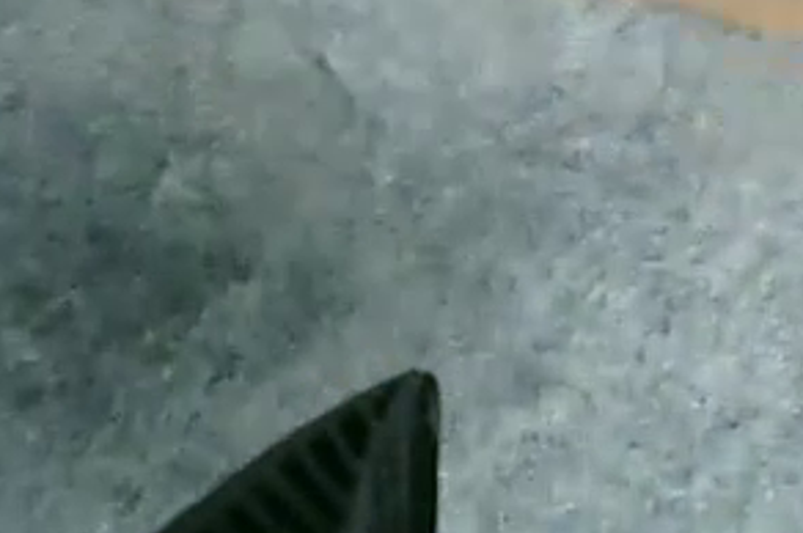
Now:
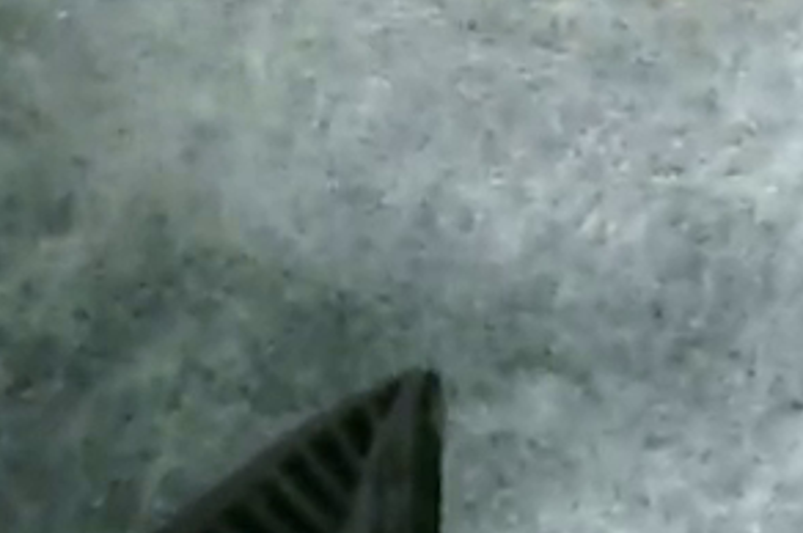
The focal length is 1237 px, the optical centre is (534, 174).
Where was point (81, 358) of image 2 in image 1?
[255, 364]
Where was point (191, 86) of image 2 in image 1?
[328, 185]
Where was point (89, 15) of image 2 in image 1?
[261, 133]
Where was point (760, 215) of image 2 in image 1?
[714, 292]
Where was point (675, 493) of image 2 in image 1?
[646, 479]
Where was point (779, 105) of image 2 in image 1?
[731, 217]
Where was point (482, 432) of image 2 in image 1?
[517, 430]
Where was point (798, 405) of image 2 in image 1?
[734, 424]
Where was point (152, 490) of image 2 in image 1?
hidden
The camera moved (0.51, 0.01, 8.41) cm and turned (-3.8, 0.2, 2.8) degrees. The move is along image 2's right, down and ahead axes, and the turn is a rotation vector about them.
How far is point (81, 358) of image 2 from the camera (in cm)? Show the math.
Match in image 1: (255, 364)
Lens distortion: small
With the camera's turn undone = (255, 364) rotated by (3.8, -0.2, -2.8) degrees = (260, 294)
Shift in x = 260 - 81 = 179 px
Pixels from centre = 260 - 534 = -274 px
Depth = (focal length × move right - pixels from centre × move ahead) / shift = (1237 × 0.51 - (-274) × 8.41) / 179 = (630.87 - (-2304.34)) / 179 = 2935.21 / 179 = 16.4 cm
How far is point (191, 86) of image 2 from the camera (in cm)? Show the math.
Match in image 1: (328, 185)
Lens distortion: small
With the camera's turn undone = (328, 185) rotated by (3.8, -0.2, -2.8) degrees = (322, 113)
Shift in x = 322 - 191 = 131 px
Pixels from centre = 322 - 534 = -212 px
Depth = (focal length × move right - pixels from centre × move ahead) / shift = (1237 × 0.51 - (-212) × 8.41) / 131 = (630.87 - (-1782.92)) / 131 = 2413.79 / 131 = 18.4 cm
